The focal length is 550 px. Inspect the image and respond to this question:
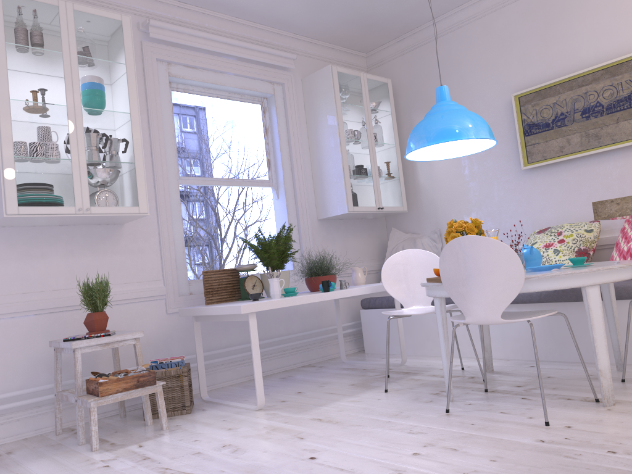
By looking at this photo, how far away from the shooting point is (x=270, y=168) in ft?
15.9

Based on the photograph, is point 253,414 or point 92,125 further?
point 92,125

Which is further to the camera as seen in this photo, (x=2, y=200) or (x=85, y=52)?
(x=85, y=52)

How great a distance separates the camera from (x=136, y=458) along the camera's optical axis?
8.24ft

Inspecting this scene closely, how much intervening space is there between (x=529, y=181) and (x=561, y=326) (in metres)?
1.38

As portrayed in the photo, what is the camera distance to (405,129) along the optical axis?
17.6 feet

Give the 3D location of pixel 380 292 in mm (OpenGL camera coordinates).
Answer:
(493, -427, -4183)

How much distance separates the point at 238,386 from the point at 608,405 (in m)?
2.45

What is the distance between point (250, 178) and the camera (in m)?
4.71

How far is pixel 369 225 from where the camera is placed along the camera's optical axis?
543 centimetres

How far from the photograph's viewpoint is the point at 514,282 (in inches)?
95.6

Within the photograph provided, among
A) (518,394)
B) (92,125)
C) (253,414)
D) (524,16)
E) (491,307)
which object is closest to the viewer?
(491,307)

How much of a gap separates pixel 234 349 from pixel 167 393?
2.97 ft

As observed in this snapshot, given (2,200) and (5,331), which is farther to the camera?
(5,331)

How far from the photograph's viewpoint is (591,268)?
8.17 ft

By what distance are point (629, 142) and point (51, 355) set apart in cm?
409

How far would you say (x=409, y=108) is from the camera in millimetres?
5324

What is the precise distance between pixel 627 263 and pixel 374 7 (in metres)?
3.08

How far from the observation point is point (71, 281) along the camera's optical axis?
348cm

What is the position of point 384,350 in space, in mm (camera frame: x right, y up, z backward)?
(590, -971, -4692)

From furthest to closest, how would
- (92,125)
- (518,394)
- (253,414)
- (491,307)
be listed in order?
(92,125)
(253,414)
(518,394)
(491,307)

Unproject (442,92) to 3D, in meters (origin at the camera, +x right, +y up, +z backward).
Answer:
(0.78, 0.89, -3.38)

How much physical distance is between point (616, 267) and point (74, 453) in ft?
9.02
